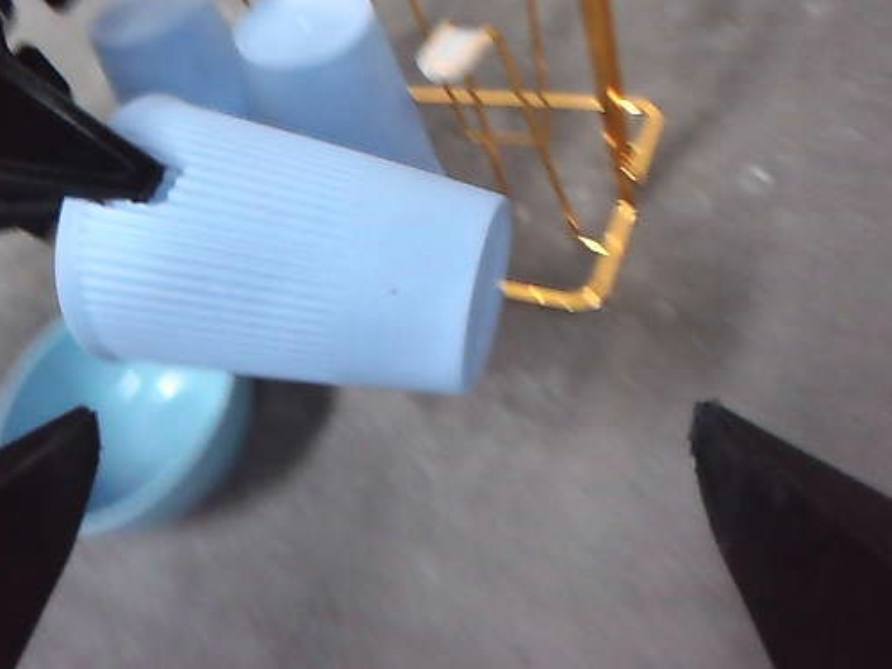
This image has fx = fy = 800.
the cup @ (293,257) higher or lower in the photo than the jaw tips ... higher
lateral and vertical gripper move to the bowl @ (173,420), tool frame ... left by 4.2 in; down by 6.0 in
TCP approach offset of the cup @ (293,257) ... 3.6 in
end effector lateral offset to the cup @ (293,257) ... left by 1.1 in
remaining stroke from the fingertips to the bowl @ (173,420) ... 9.0 in
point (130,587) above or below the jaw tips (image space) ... below
